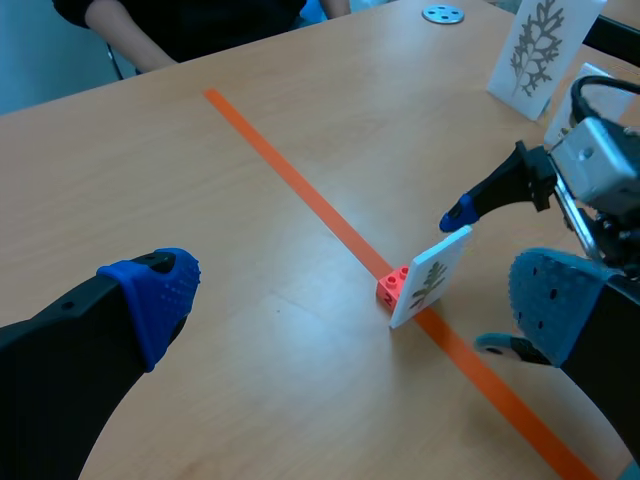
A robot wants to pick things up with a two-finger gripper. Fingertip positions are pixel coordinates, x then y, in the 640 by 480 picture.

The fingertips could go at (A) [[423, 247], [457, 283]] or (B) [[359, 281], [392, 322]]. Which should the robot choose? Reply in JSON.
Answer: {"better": "A", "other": "misses"}

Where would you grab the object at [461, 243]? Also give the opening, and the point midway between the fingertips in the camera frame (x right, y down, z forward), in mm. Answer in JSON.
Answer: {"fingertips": [[410, 248], [456, 292]], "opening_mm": 47, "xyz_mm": [80, 16, 289]}

